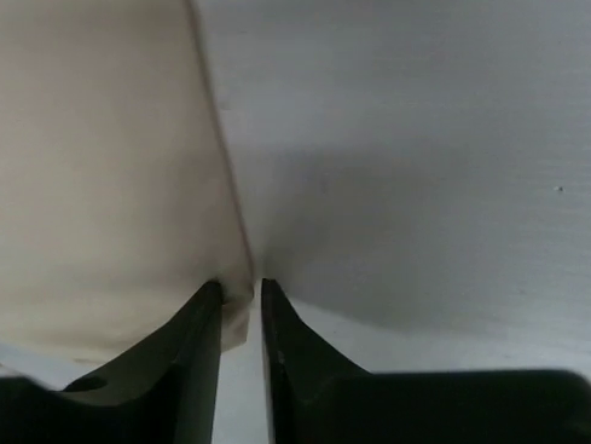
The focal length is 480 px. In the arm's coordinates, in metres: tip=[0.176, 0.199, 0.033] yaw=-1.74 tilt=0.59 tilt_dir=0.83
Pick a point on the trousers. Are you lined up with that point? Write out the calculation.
Trousers: at (27, 116)
Spot straight below the gripper: (251, 280)
Gap right in the picture ≈ -0.079 m
Gap up in the picture ≈ 0.045 m
Picture right, in the arm's axes = (cos(yaw), sin(yaw)) = (cos(-1.74), sin(-1.74)) = (-0.168, -0.986)
Picture up, in the arm's axes = (-sin(yaw), cos(yaw)) = (0.986, -0.168)
Move = gap right × picture right + gap up × picture up = -0.079 × (-0.168, -0.986) + 0.045 × (0.986, -0.168) = (0.058, 0.070) m
Target = tip + move = (0.176, 0.199) + (0.058, 0.070) = (0.234, 0.269) m
Distance to move = √(0.058² + 0.070²) = 0.091 m
Lined up (within 0.02 m)? 0.091 ≥ 0.02, so no
